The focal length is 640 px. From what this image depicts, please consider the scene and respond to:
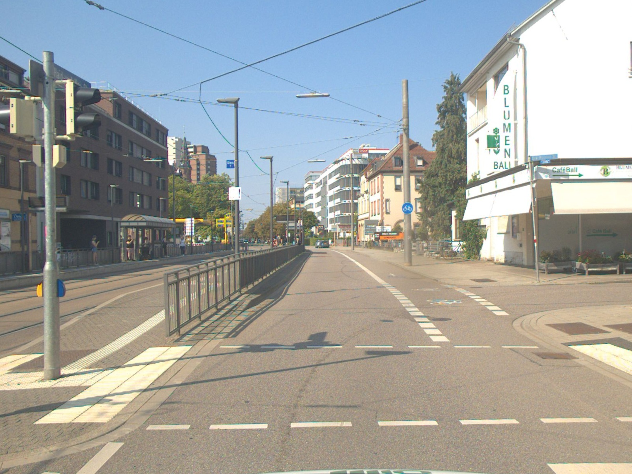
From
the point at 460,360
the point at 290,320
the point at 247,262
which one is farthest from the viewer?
the point at 247,262

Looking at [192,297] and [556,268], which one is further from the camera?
[556,268]

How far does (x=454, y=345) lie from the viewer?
29.8 feet

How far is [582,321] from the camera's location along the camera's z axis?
11049 millimetres

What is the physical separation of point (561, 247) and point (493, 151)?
7674mm

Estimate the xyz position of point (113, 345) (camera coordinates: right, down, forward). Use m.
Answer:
(-2.95, 1.50, 9.48)

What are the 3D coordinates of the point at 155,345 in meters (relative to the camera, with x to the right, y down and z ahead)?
(-2.28, 1.47, 9.20)

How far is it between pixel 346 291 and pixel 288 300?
2628 millimetres

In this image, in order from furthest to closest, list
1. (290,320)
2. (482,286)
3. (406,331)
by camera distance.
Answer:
(482,286) → (290,320) → (406,331)

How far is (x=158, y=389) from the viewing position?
656cm

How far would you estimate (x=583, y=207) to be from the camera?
19558 mm

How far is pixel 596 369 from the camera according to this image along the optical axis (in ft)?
24.5

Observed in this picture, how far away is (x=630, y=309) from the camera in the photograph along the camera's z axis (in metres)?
12.0

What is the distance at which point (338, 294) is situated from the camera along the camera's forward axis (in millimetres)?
17161

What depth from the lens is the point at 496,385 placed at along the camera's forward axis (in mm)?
6546

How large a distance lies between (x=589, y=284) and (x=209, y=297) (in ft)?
39.2

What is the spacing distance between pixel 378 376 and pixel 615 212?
15.4 m

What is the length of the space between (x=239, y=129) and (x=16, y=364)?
11351mm

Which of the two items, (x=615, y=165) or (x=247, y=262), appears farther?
(x=615, y=165)

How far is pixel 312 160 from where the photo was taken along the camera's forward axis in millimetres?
59317

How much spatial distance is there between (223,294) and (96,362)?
515cm

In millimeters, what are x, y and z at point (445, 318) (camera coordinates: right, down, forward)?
(2433, 1462, 11901)

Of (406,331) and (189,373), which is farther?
(406,331)
